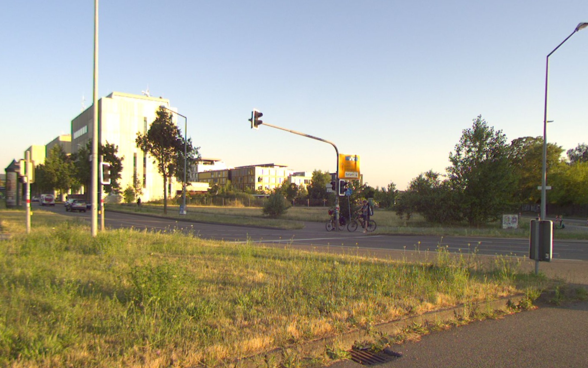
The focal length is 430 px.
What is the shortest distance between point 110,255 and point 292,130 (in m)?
15.6

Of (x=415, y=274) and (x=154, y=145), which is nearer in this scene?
(x=415, y=274)

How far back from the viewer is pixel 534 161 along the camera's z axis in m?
78.0

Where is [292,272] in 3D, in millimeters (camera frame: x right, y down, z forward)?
(-38, 1561, 7736)

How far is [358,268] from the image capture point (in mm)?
7945

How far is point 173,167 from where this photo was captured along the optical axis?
48443 millimetres

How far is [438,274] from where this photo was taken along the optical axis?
7696 mm

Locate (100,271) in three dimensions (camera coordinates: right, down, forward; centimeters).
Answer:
(-340, 147, 734)

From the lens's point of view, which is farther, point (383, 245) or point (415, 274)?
point (383, 245)

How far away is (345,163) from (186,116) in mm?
21147

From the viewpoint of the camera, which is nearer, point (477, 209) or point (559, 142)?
point (477, 209)

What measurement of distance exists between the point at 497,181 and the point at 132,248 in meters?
26.6

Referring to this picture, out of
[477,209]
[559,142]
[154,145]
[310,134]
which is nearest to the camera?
[310,134]

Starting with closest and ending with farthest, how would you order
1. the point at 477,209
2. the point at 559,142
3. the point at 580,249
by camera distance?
the point at 580,249 → the point at 477,209 → the point at 559,142

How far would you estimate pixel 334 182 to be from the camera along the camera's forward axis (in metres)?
26.1

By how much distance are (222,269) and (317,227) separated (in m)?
20.5

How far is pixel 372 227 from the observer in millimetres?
28502

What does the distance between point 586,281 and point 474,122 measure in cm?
2469

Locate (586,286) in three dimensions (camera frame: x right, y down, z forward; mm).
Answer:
(5204, 1762, 7615)

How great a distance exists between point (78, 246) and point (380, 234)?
51.7 feet

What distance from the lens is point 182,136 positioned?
4501cm

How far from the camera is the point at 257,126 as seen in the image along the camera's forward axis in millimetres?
22005

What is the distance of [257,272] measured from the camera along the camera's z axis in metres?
7.65
